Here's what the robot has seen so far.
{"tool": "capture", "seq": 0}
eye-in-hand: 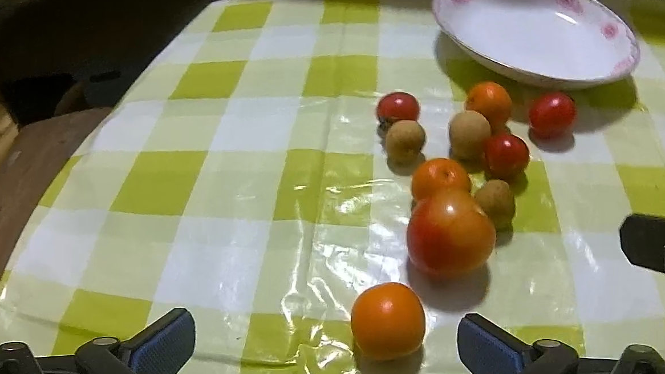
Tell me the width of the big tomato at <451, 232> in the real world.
The big tomato at <451, 232> is approximately 0.043 m in width.
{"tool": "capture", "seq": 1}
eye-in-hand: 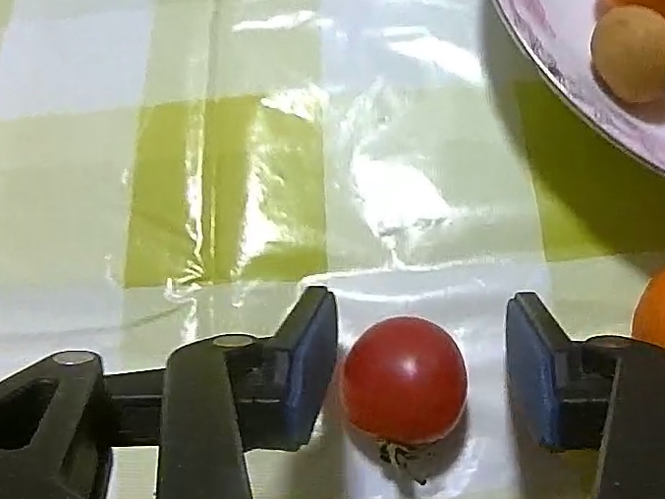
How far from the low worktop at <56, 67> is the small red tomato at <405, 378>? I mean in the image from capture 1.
The real-world distance between the small red tomato at <405, 378> and the low worktop at <56, 67> is approximately 0.152 m.
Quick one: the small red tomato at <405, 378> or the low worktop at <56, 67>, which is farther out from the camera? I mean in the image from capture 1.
Looking at the low worktop at <56, 67> and the small red tomato at <405, 378>, the one further back is the low worktop.
